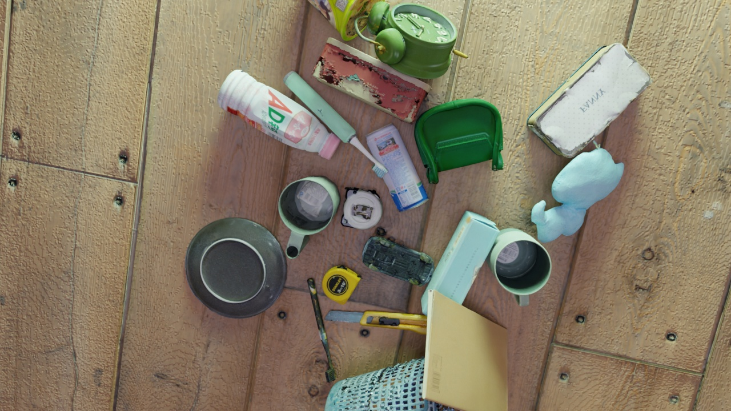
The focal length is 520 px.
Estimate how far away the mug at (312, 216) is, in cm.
82.3
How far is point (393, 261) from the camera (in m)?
0.838
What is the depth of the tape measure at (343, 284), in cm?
87.3
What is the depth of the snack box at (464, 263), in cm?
82.9
